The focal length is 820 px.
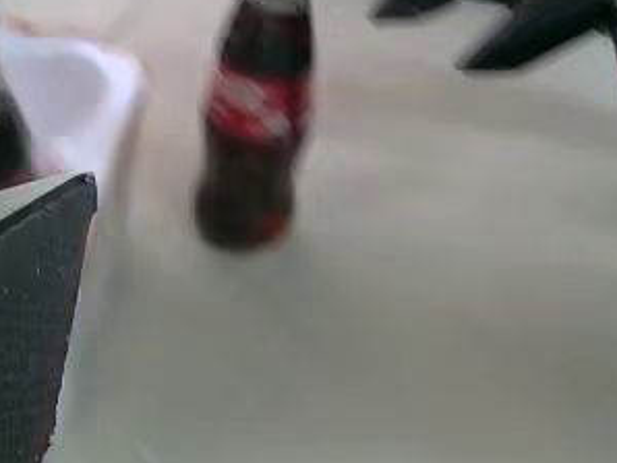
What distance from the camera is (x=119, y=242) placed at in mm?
423

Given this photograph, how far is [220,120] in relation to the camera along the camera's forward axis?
38.8cm

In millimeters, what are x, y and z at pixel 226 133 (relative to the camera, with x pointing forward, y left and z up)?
(388, 39, 47)

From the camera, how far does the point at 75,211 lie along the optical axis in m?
0.097

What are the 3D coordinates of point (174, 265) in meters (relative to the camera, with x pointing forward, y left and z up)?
(0.419, 0.068, -0.017)

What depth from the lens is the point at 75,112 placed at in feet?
1.168

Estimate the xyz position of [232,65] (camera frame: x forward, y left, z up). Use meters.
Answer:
(0.373, 0.035, 0.077)

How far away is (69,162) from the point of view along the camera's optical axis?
314 millimetres

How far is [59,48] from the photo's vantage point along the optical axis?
37.3cm

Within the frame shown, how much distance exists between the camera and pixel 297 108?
37.9 cm

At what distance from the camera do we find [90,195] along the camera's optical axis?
102 millimetres

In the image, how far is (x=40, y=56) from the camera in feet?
1.213
